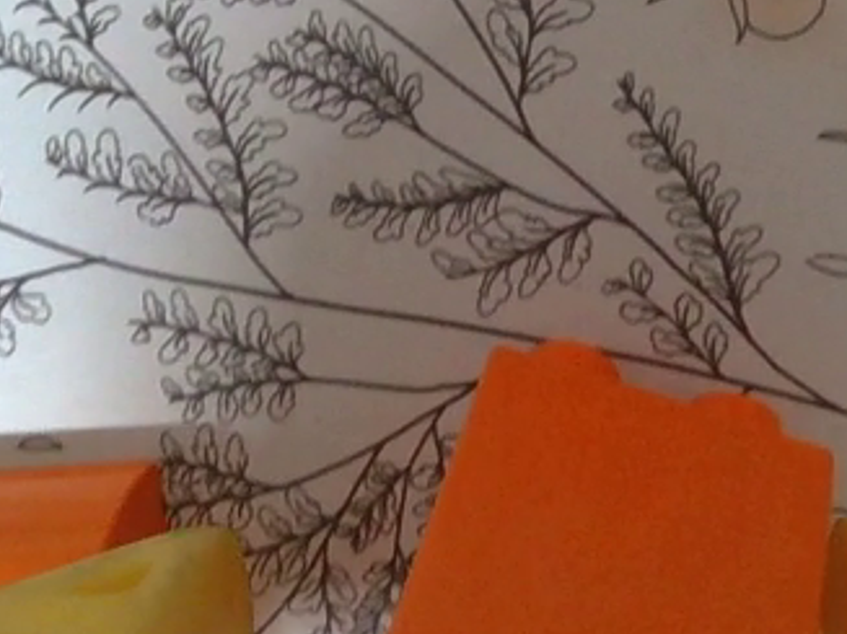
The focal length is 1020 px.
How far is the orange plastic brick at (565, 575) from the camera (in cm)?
8.4
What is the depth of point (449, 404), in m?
0.10
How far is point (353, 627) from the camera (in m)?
0.10
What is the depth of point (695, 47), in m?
0.10
